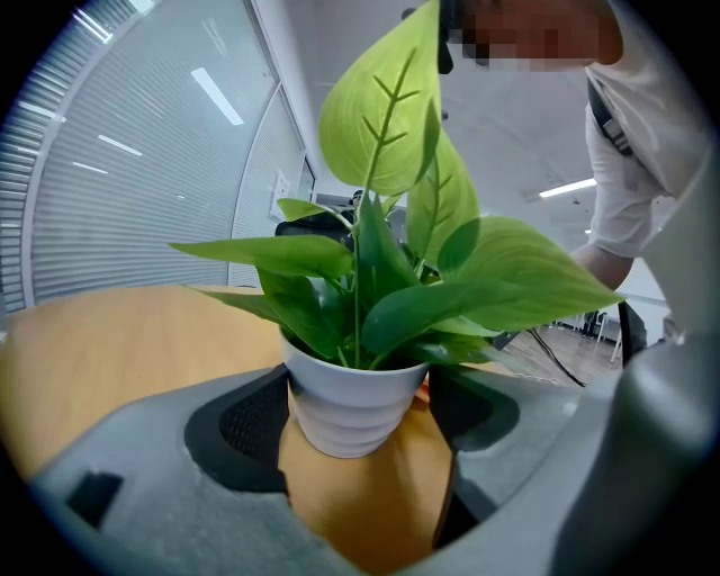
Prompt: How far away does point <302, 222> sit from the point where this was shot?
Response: 99.7 cm

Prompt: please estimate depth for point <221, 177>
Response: 76.2 cm

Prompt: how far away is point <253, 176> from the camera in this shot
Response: 108.6 cm

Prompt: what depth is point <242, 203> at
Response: 104.2 cm

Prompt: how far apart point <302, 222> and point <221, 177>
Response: 60.8 cm

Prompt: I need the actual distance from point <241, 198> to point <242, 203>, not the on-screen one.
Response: 3.6 cm

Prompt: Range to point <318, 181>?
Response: 308.8 cm

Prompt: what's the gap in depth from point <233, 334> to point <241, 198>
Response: 76.7 cm

